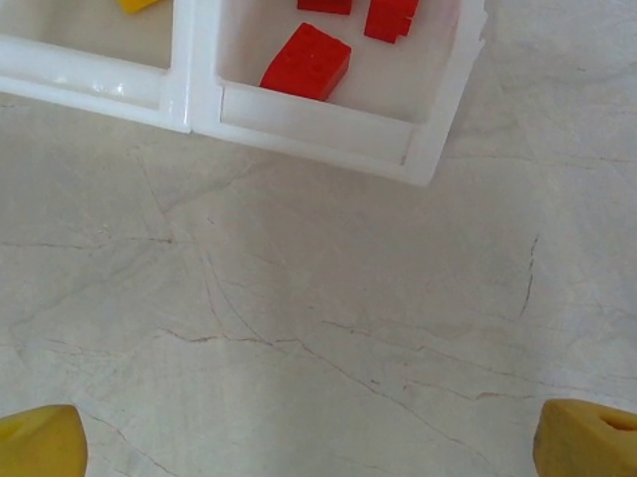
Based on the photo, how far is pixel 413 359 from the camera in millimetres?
258

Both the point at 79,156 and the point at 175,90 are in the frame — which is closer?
the point at 175,90

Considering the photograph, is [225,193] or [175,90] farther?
[225,193]

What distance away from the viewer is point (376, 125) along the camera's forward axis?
0.799 feet

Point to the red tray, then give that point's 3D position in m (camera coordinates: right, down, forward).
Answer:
(321,131), at (0.001, -0.050, 0.248)

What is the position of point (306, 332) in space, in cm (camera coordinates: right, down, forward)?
(-0.6, 4.6, 26.0)

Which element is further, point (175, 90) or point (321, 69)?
point (321, 69)

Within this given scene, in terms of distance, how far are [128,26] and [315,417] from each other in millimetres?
243

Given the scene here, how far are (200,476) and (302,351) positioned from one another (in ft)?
0.240

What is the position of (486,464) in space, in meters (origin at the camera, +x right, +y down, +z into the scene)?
(0.077, 0.104, 0.246)

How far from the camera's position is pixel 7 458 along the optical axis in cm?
7.0

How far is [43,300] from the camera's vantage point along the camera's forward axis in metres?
0.259

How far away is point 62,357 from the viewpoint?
0.825 ft

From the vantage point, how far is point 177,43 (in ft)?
0.765

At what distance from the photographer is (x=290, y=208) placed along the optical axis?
10.95 inches

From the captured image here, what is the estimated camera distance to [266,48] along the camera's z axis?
0.301 metres

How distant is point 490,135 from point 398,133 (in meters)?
0.078

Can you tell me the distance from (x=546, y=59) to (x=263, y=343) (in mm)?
231
